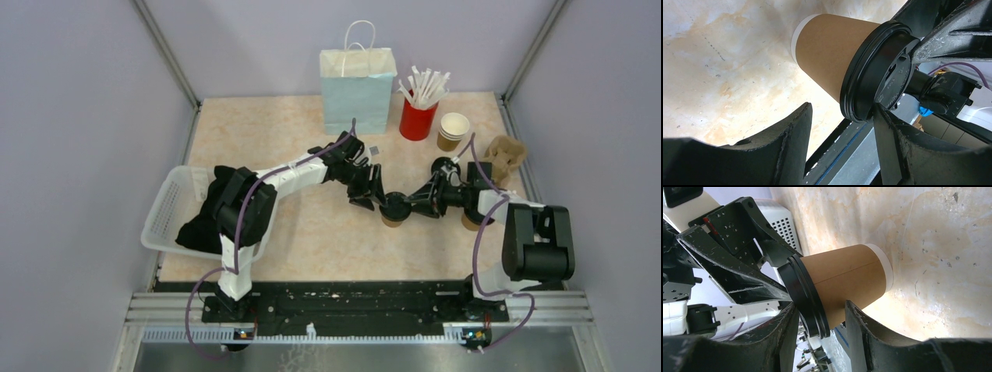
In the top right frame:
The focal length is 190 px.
How far do I need to slide sideways to line up with the black lid near x=880, y=73?
(1) right: 2.5 centimetres
(2) left: 2.5 centimetres
1
What depth does the camera see the black lid near x=880, y=73 at?
(1) 65.2 centimetres
(2) 21.0 centimetres
(3) 37.0 centimetres
(4) 11.9 centimetres
4
